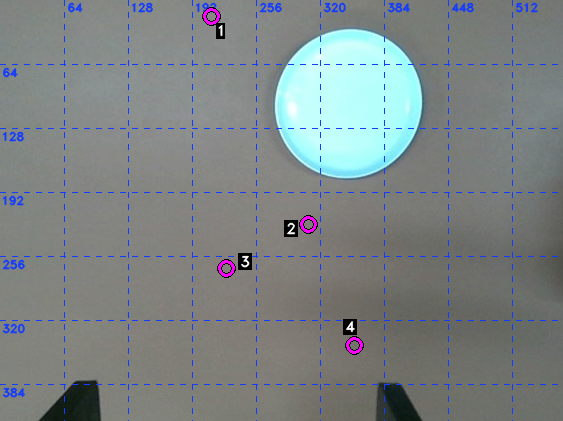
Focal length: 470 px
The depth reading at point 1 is 62 centimeters.
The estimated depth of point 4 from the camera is 67 centimeters.
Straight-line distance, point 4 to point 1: 49 centimeters.
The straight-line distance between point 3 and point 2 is 13 centimeters.
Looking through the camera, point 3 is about 66 centimeters away.
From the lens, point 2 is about 65 centimeters away.
